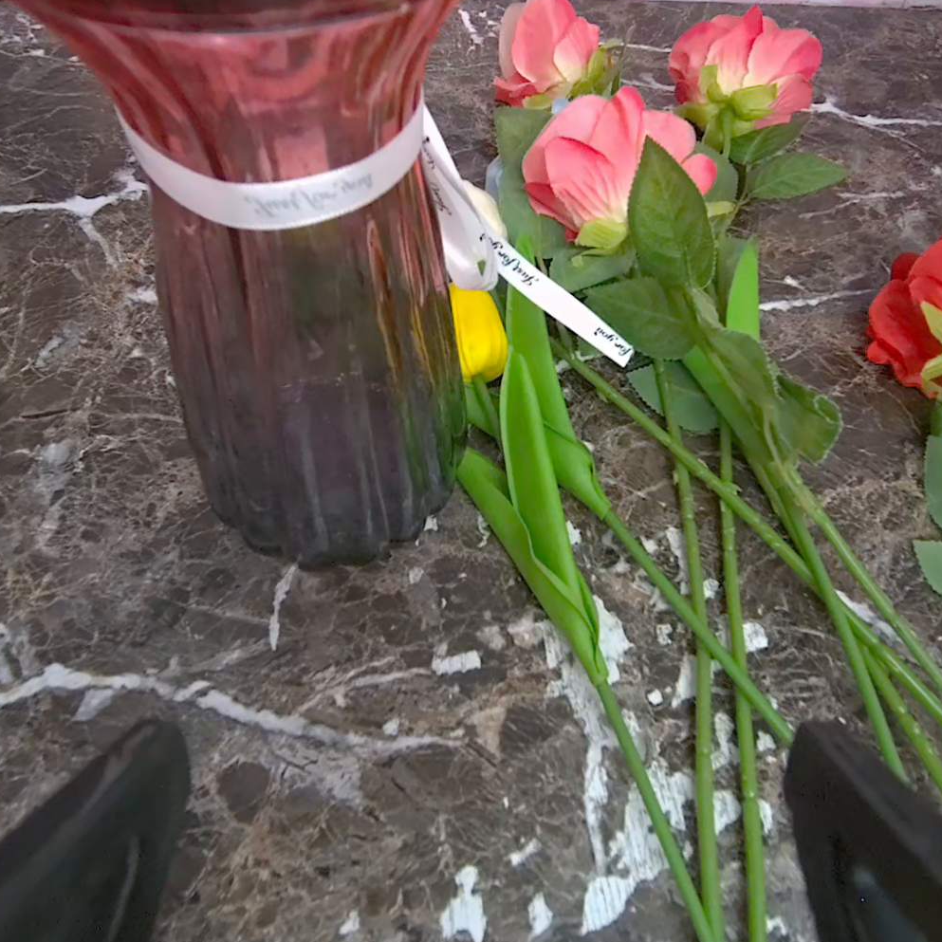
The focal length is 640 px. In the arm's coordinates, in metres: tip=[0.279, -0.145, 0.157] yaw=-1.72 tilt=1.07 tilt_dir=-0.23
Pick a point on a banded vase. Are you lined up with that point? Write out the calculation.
Banded vase: pixel (283, 270)
Going straight down, the gripper lands at: (416, 808)
Gap right in the image: about -0.043 m
Gap up in the image: about 0.082 m
Image right, in the arm's axes = (cos(yaw), sin(yaw)) = (cos(-1.72), sin(-1.72)) = (-0.149, -0.989)
Image up, in the arm's axes = (-sin(yaw), cos(yaw)) = (0.989, -0.149)
Move = gap right * image right + gap up * image up = -0.043 * (-0.149, -0.989) + 0.082 * (0.989, -0.149) = (0.088, 0.030) m
Target = tip + move = (0.279, -0.145) + (0.088, 0.030) = (0.367, -0.115) m
Length of the move = sqrt(0.088^2 + 0.030^2) = 0.093 m
Lined up (within 0.02 m)? 0.093 >= 0.02, so no
